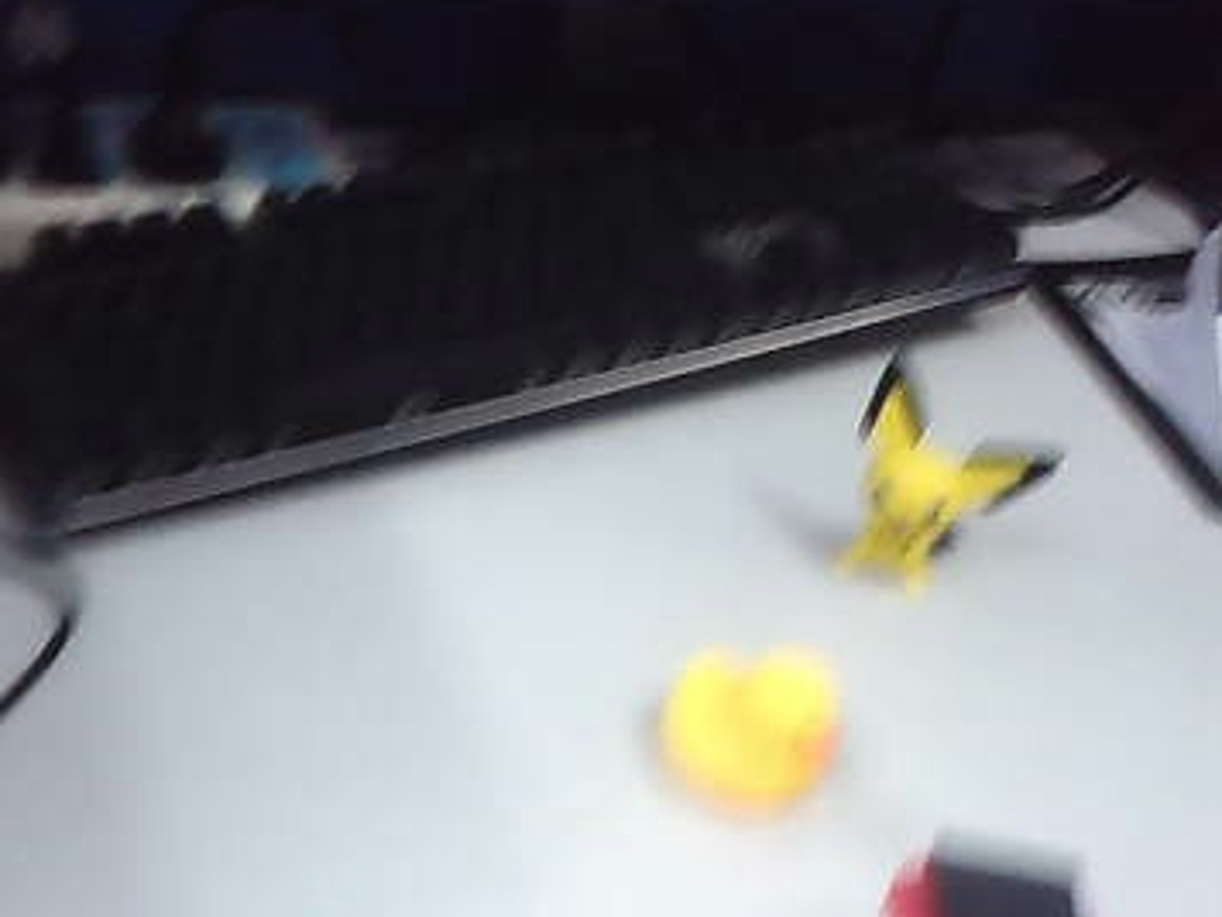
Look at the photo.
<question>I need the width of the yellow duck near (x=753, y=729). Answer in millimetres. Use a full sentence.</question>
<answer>The yellow duck near (x=753, y=729) is approximately 54 millimetres in width.</answer>
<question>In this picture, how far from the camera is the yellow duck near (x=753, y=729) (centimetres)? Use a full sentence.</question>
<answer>The camera is separated from the yellow duck near (x=753, y=729) by 43.7 centimetres.</answer>
